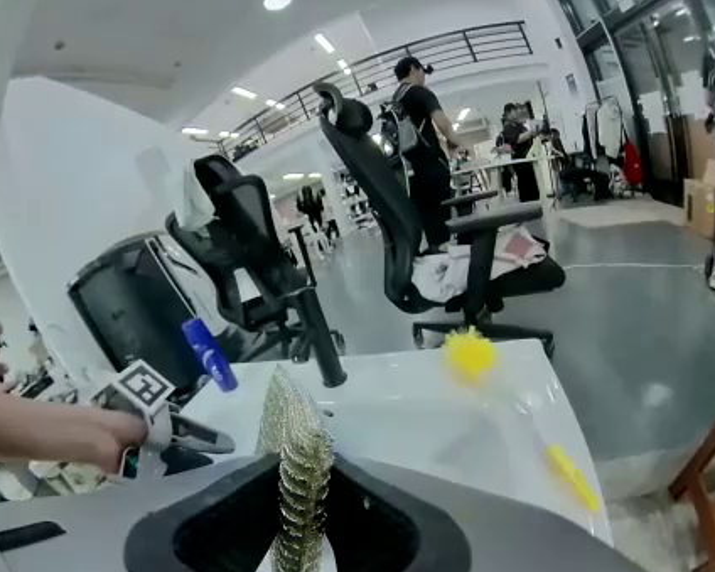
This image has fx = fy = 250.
The point at (204,220) — depth?
A) 20.5 centimeters B) 33.8 centimeters C) 55.9 centimeters D) 92.4 centimeters

D

Give an estimate of the distance between the point at (349,291) and the point at (137,427).
A) 217.0 centimeters B) 380.7 centimeters

A

How far away does the point at (513,351) sit from the point where this was shot?
A) 23.1 centimeters B) 14.1 centimeters C) 62.1 centimeters D) 37.9 centimeters

D

What is the distance between the camera and the point at (287,338)?
A) 150.2 centimeters B) 255.6 centimeters

A

Distance from the point at (204,220) to the point at (437,316)?
A) 116.8 centimeters B) 75.6 centimeters C) 48.9 centimeters

A

How far back from the lens is the point at (154,458)?
A) 18.8 centimeters B) 30.2 centimeters

A

